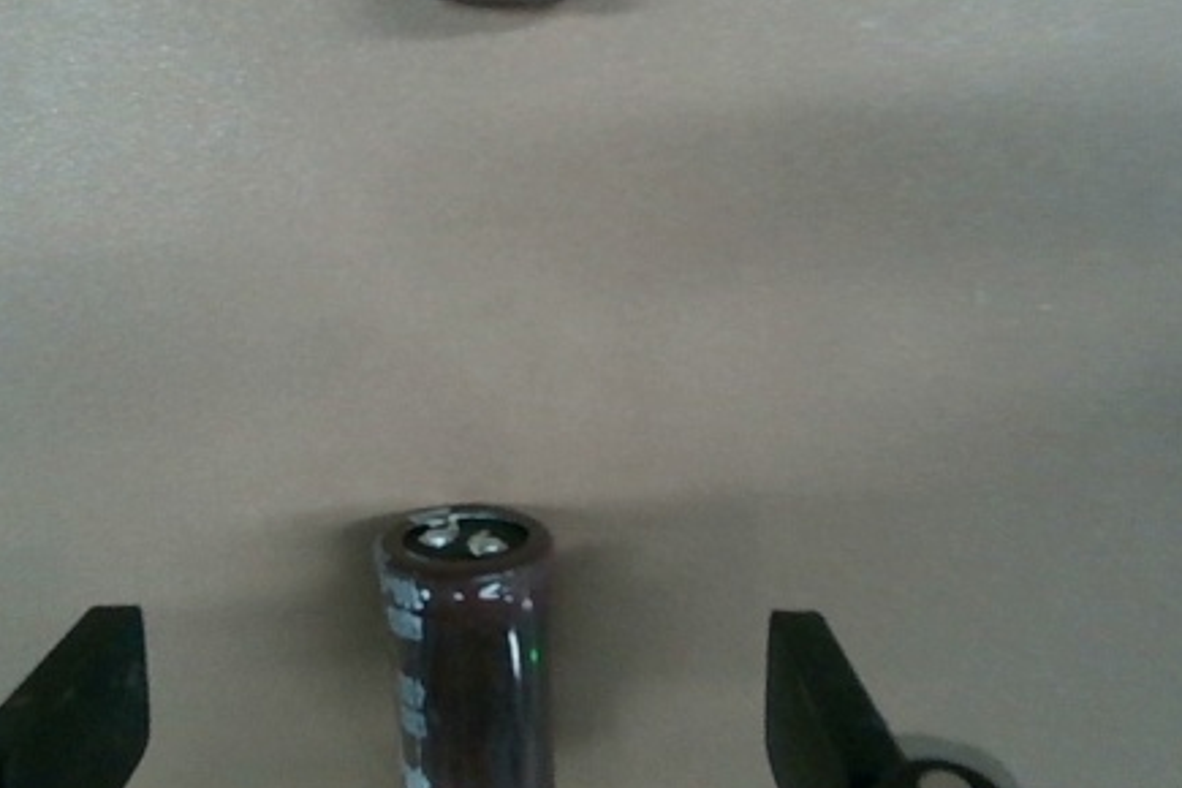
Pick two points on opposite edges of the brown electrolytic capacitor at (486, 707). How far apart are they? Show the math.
Actual span ~ 2.4 cm
Edges: (399, 710), (548, 706)
Span in the image = sqrt((548 - 399)**2 + (710 - 706)**2) = 149 px
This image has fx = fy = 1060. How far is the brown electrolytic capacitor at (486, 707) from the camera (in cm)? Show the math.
Distance from the camera = focal length * actual span / span in the image = 1060 * 2.4 / 149 = 17.1 cm
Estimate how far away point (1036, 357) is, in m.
0.19
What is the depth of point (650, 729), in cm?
19.8
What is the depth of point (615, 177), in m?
0.18
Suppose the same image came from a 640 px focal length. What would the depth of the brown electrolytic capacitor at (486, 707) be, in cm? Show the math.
Distance from the camera = focal length * actual span / span in the image = 640 * 2.4 / 149 = 10.3 cm
